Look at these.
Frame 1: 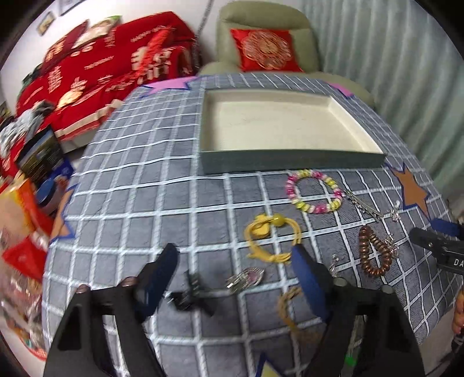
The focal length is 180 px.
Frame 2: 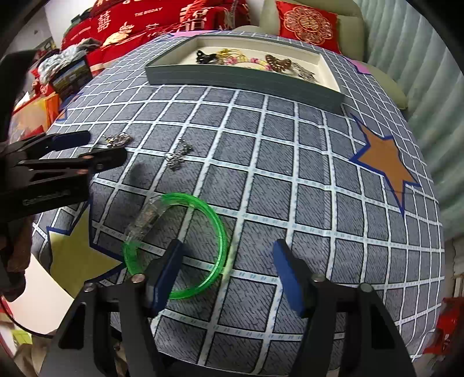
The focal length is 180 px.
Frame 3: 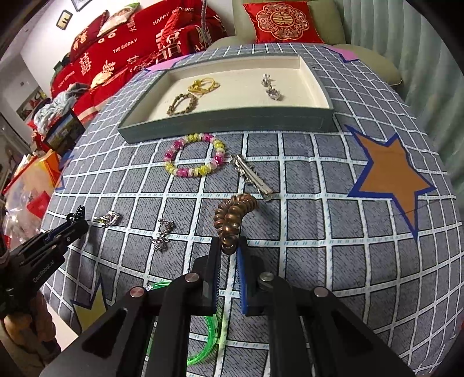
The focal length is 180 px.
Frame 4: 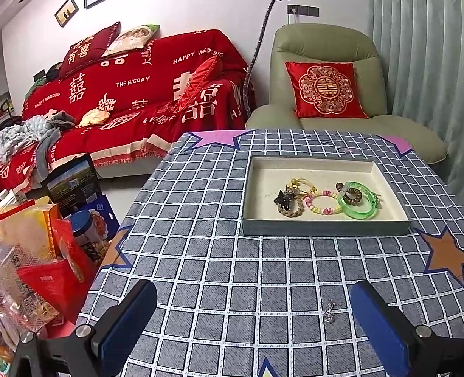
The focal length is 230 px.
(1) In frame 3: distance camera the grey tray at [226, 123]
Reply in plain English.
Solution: Roughly 19.6 cm from the viewpoint.
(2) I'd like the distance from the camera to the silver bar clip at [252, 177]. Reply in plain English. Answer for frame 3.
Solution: The silver bar clip at [252, 177] sits about 16.3 cm away.
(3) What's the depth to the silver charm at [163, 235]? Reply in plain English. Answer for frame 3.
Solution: About 15.9 cm from the camera.
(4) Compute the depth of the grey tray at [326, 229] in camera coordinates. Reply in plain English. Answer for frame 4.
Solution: Estimated at 33.8 cm.
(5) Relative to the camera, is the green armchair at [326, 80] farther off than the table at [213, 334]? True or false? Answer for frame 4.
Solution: true
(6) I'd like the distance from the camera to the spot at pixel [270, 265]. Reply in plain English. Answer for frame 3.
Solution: 13.1 cm from the camera.
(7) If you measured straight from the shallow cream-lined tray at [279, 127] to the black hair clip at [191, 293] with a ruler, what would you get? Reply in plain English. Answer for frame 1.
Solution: I get 26.6 cm.
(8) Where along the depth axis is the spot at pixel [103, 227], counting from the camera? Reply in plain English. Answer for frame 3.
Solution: 18.3 cm or so.
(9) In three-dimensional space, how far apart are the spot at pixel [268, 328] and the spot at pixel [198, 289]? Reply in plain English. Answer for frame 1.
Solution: 6.9 cm
